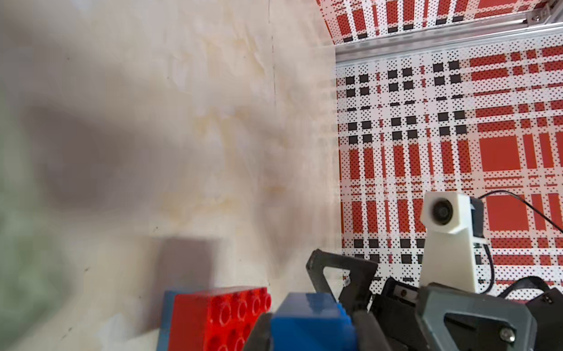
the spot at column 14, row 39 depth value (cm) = 11.3
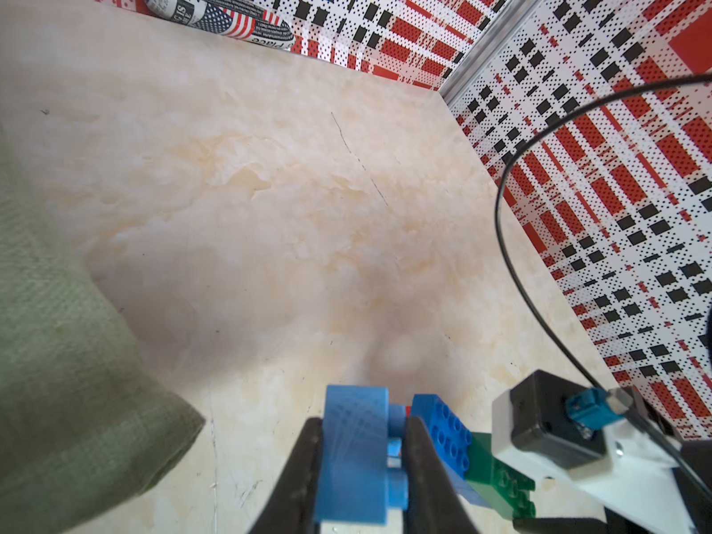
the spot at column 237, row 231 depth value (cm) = 26.0
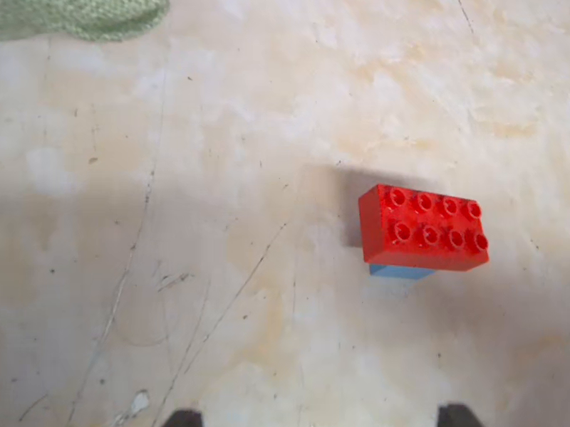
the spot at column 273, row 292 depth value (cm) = 22.9
